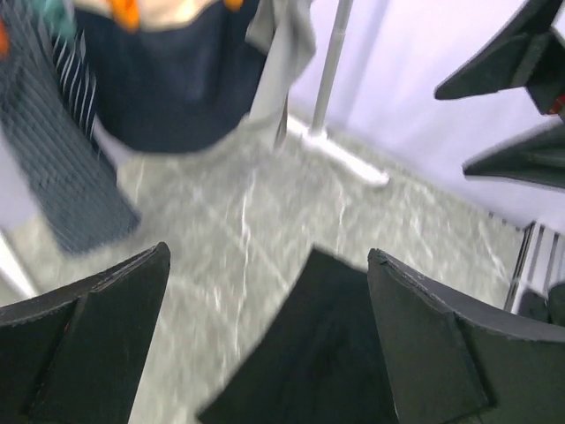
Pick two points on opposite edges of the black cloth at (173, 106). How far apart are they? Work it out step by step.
Physical span ≈ 15.4 cm
Edge pixels: (170, 29), (176, 152)
Span in pixels = √((176 − 170)² + (152 − 29)²) = 123 px
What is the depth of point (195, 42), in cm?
38.1
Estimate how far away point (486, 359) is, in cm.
6.2
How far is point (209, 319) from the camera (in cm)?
49.4
